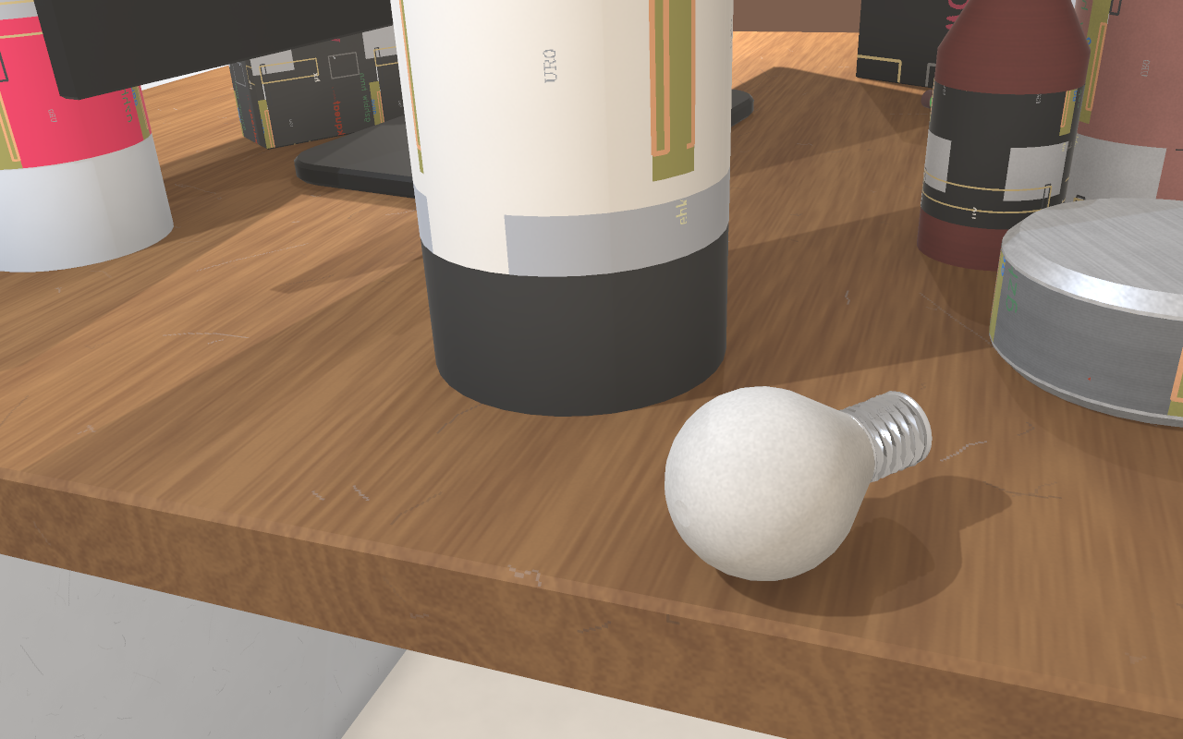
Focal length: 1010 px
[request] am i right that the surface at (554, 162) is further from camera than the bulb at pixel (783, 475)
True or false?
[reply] True.
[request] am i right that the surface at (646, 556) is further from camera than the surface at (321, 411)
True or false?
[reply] False.
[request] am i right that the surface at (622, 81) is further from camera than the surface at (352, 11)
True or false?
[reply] False.
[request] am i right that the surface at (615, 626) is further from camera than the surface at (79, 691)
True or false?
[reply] False.
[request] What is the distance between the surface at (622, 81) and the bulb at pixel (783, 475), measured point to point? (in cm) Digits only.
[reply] 10.2
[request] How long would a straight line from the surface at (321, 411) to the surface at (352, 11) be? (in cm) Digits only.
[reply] 18.8
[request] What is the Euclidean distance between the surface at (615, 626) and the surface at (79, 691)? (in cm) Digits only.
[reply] 66.4
